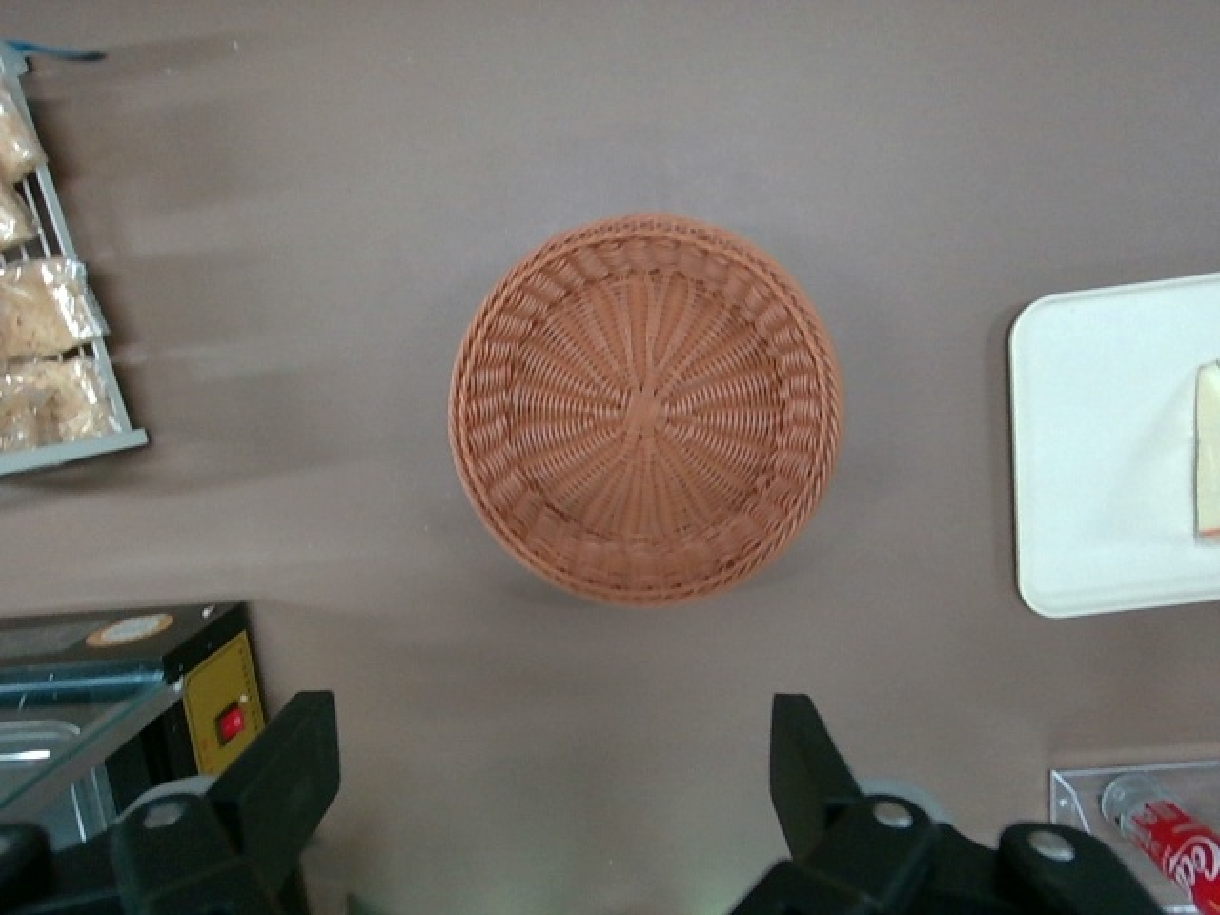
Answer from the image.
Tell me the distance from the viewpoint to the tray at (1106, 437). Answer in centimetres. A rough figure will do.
approximately 59cm

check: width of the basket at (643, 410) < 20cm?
nope

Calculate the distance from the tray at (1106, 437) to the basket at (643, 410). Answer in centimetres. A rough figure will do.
approximately 38cm

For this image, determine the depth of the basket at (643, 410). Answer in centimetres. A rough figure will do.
approximately 59cm

